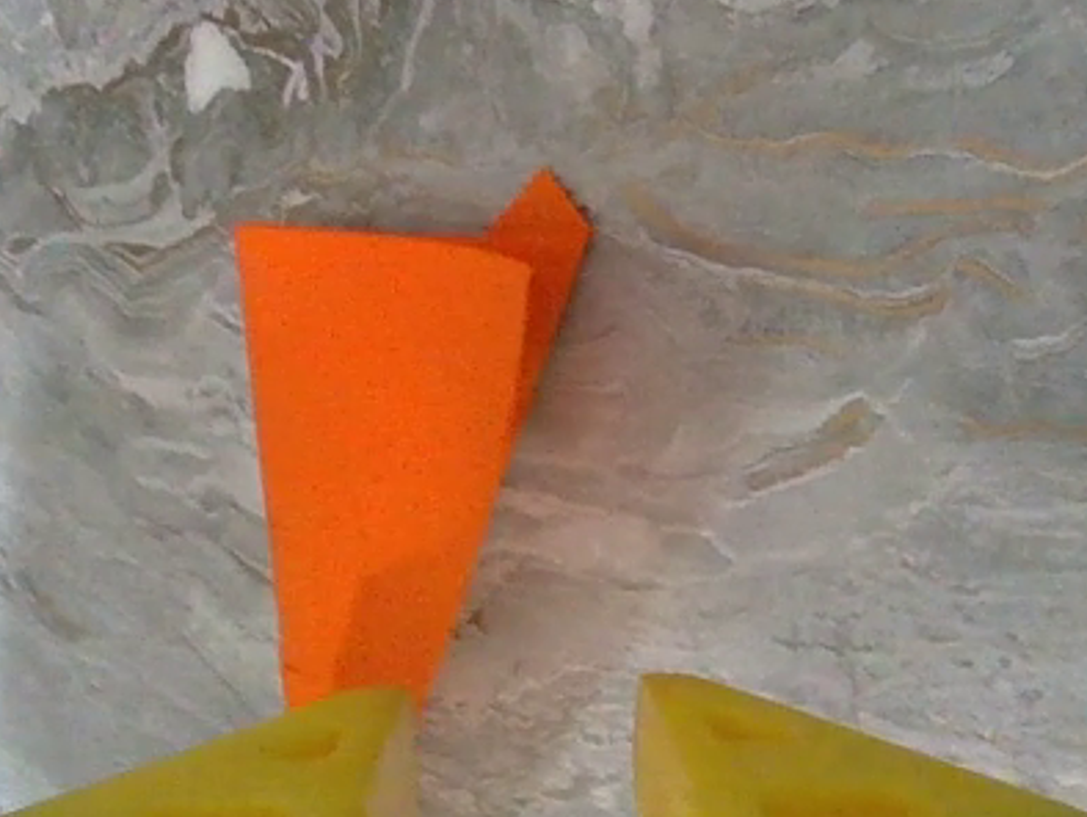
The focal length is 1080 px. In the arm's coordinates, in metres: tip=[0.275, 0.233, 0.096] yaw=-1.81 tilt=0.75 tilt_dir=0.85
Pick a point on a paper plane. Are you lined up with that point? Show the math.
Paper plane: pixel (379, 434)
Where the gripper would land if it went straight down: (878, 513)
Gap right in the image ≈ -0.084 m
Gap up in the image ≈ 0.005 m
Image right, in the arm's axes = (cos(yaw), sin(yaw)) = (cos(-1.81), sin(-1.81)) = (-0.237, -0.972)
Image up, in the arm's axes = (-sin(yaw), cos(yaw)) = (0.972, -0.237)
Move = gap right × image right + gap up × image up = -0.084 × (-0.237, -0.972) + 0.005 × (0.972, -0.237) = (0.025, 0.080) m
Target = tip + move = (0.275, 0.233) + (0.025, 0.080) = (0.300, 0.313) m
Distance to move = √(0.025² + 0.080²) = 0.084 m
Lined up (within 0.02 m)? 0.084 ≥ 0.02, so no
